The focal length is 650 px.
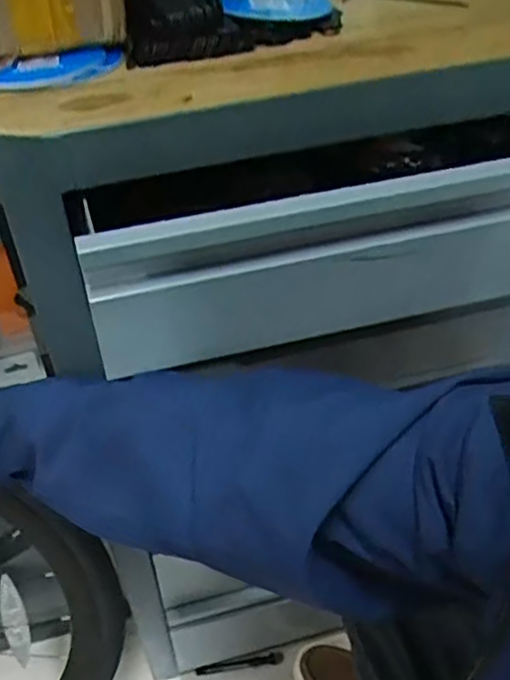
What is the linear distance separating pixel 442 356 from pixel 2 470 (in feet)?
1.42

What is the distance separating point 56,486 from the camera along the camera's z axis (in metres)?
0.45

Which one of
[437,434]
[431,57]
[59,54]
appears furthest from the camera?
[431,57]

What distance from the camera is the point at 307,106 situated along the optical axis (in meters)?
0.47

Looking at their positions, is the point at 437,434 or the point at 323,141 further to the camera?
the point at 323,141

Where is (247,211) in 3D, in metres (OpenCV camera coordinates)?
(-0.005, -0.080, 0.424)

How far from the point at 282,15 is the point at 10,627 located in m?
0.66

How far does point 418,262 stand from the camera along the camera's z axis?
48.7cm

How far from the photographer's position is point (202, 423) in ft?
1.32

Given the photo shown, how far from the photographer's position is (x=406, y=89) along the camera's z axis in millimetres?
486

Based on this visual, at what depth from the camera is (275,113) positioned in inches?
18.10

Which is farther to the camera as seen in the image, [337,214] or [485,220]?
[485,220]

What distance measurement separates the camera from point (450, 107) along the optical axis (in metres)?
0.50

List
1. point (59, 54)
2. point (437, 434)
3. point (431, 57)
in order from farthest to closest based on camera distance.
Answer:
point (431, 57) → point (59, 54) → point (437, 434)

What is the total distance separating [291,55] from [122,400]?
251 mm

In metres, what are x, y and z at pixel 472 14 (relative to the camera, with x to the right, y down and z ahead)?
(0.146, -0.219, 0.484)

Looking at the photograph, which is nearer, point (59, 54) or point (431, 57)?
point (59, 54)

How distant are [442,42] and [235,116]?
0.14 m

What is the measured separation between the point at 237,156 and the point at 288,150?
0.121 ft

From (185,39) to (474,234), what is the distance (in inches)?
9.38

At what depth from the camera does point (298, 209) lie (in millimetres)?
428

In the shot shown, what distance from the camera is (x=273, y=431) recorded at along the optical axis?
378mm

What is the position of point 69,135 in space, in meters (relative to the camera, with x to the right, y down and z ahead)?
(-0.118, -0.128, 0.423)
